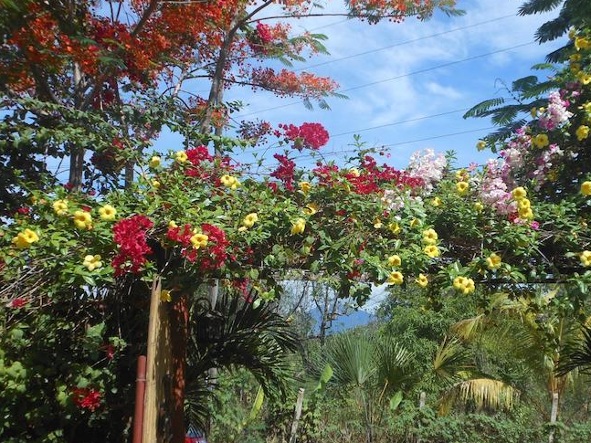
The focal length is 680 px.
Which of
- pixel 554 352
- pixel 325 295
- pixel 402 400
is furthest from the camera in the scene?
pixel 325 295

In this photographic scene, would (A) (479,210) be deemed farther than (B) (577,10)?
No

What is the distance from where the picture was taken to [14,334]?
3541mm

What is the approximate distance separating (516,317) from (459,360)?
6.47ft

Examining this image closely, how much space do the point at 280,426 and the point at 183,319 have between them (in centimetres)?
832

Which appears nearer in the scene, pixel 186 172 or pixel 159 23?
pixel 186 172

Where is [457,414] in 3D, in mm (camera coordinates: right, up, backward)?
(2968, -3542, -12278)

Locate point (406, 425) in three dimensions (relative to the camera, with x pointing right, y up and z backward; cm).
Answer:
(199, -364, -1203)

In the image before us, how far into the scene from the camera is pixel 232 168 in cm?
419

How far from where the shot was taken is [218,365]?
5289 millimetres

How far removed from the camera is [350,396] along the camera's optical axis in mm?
12340

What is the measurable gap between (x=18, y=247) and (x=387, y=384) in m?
9.65

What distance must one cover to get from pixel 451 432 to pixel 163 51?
27.6 ft

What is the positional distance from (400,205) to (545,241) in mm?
899

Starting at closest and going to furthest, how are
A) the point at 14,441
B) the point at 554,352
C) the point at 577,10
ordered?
the point at 14,441 → the point at 554,352 → the point at 577,10

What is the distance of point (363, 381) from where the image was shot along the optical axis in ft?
40.5

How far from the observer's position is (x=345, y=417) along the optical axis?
1225 cm

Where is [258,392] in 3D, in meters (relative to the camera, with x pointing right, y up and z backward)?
(-0.61, -2.92, -11.70)

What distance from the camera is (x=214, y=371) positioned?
947 cm

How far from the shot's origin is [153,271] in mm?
3666

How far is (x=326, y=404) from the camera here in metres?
12.3

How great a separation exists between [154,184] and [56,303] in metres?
0.84

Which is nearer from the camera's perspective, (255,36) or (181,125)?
(181,125)
